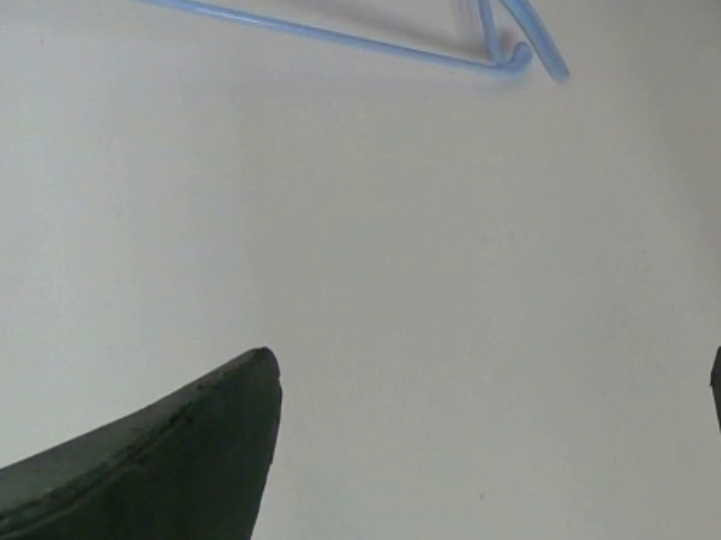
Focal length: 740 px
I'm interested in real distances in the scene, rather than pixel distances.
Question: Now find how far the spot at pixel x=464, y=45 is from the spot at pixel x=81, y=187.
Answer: 196 mm

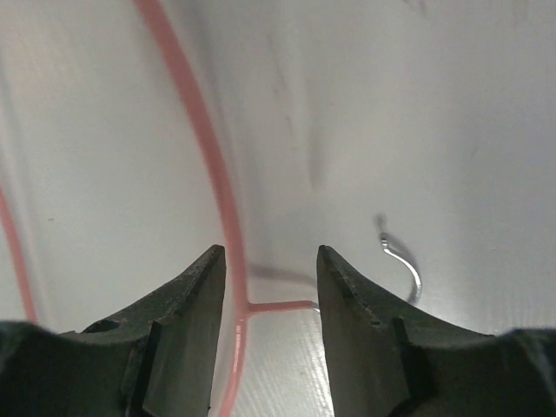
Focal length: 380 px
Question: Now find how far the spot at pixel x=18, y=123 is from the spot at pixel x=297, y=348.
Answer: 169 mm

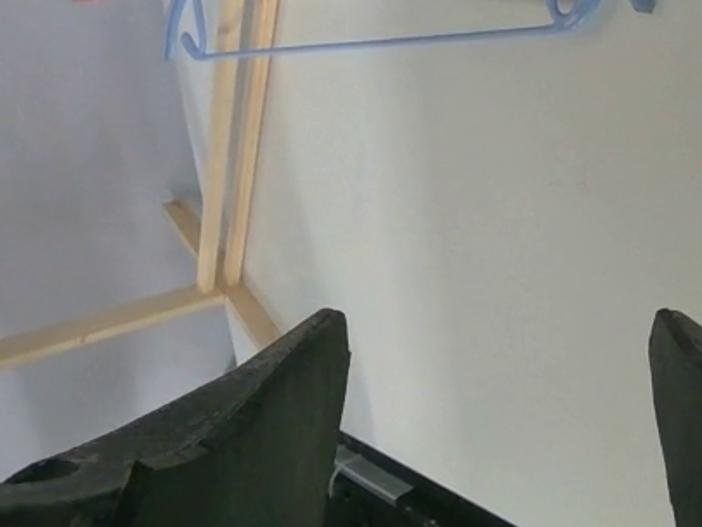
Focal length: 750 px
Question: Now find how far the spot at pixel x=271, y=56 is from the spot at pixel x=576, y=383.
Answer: 371 mm

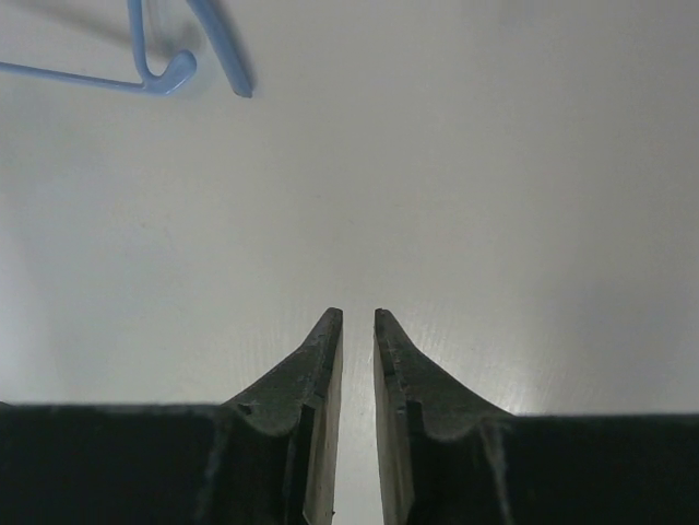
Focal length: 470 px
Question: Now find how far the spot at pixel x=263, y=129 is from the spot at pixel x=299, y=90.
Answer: 28 mm

